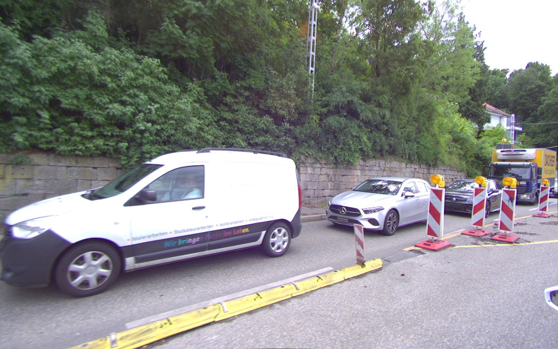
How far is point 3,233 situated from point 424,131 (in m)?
20.0

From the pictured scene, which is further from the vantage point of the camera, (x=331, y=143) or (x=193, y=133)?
(x=331, y=143)

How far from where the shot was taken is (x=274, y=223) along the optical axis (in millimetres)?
5103

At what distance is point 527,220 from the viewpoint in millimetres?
10151

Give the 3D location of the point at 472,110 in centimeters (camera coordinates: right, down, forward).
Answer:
(3533, -1163, 5283)

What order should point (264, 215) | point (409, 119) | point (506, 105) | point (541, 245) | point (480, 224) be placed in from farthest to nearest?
point (506, 105), point (409, 119), point (480, 224), point (541, 245), point (264, 215)

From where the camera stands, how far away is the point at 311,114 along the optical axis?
11.3m

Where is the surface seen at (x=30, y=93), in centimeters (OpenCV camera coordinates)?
(-501, -160, 572)

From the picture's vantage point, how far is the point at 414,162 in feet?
54.9

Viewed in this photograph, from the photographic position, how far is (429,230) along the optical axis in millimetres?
6352

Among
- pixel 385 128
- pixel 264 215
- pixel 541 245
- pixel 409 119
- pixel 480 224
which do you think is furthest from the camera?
pixel 409 119

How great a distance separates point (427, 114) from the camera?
733 inches

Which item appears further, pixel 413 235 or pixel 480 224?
pixel 480 224

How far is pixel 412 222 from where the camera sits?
8.96 metres

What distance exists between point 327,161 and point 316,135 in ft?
3.73

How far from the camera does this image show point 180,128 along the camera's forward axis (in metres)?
7.70

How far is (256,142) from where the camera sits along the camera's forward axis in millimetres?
10251

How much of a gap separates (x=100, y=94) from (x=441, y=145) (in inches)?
755

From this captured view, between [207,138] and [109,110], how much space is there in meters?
2.68

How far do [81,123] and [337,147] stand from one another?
8778 millimetres

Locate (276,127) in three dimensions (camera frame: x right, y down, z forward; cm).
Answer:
(-18, -180, 1083)

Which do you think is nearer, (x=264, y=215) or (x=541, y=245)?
(x=264, y=215)

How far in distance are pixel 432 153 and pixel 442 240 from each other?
13842 millimetres
